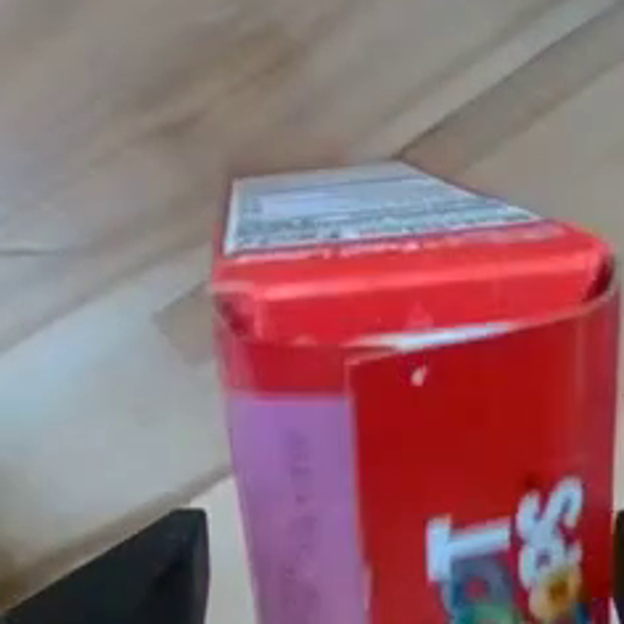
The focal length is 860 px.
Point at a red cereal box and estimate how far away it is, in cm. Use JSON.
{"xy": [419, 530], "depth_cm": 8.7}
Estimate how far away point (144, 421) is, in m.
0.205
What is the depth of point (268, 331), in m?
0.080
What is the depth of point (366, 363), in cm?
8.0
